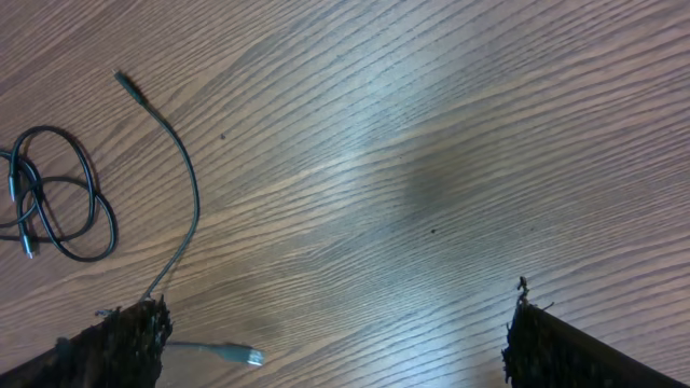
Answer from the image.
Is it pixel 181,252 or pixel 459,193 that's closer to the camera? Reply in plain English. Pixel 459,193 is closer.
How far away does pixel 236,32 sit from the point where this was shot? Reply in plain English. It's 30.8 cm away.
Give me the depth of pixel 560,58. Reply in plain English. Around 26.7 cm.
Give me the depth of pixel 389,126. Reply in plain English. Looks like 30.0 cm.
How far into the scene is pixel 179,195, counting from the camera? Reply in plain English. Close to 35.1 cm.
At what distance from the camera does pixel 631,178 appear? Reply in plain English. Somewhere near 27.4 cm.
